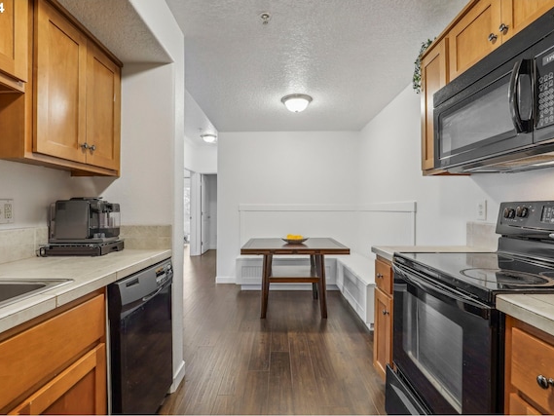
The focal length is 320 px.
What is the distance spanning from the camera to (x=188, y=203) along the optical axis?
877 centimetres

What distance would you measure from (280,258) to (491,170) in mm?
3152

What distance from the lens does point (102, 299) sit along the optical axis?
1.29m

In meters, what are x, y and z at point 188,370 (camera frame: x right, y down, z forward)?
(-0.62, 1.14, 2.25)

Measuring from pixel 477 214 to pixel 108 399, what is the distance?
228cm

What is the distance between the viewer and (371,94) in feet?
11.0

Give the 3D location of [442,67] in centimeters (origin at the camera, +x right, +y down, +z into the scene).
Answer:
(93, -79, 182)

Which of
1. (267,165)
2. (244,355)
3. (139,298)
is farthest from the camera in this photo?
(267,165)

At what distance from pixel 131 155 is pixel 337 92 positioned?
2.13 metres

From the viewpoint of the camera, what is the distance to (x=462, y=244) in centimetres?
227

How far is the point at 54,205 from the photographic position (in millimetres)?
1857

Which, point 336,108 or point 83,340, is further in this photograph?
point 336,108

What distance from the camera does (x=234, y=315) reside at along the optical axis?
135 inches

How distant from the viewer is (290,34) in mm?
2178

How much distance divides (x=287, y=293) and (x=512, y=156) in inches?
135

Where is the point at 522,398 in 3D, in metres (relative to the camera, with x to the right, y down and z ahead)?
(0.66, 0.51, 0.88)

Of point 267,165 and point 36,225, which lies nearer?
point 36,225

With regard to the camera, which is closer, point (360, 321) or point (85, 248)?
point (85, 248)

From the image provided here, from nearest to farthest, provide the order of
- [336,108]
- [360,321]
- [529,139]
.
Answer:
[529,139]
[360,321]
[336,108]

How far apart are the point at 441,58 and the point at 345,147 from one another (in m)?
3.09

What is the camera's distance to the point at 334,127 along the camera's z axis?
4.66 m

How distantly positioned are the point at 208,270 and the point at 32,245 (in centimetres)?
423

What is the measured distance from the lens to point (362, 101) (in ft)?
11.7
